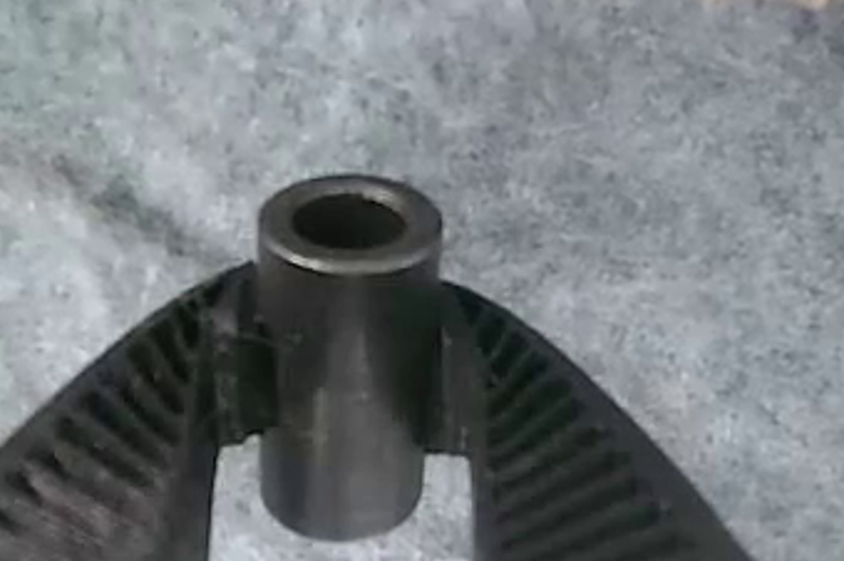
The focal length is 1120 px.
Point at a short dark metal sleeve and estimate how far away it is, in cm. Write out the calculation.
Pixel: (351, 229)
Opposite edges: (348, 177), (348, 537)
Size in pixels = 537 - 177 = 360 px
Real size ~ 3.9 cm
Distance from the camera = focal length * real size / size in pixels = 1120 * 3.9 / 360 = 12.1 cm
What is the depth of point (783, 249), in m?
0.15
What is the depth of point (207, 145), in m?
0.15
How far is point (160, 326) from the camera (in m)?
0.12
